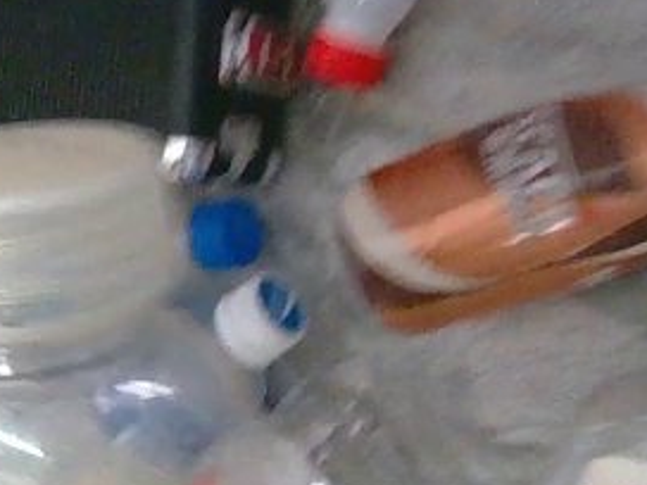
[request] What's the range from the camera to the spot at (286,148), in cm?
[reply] roughly 39.9 centimeters
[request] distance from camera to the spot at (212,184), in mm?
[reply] roughly 367 millimeters
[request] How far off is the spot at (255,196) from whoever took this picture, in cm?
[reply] roughly 40.9 centimeters
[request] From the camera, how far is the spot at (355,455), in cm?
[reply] roughly 31.7 centimeters
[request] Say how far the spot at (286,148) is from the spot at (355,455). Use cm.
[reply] roughly 14.0 centimeters
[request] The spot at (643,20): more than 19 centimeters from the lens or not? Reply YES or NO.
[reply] YES
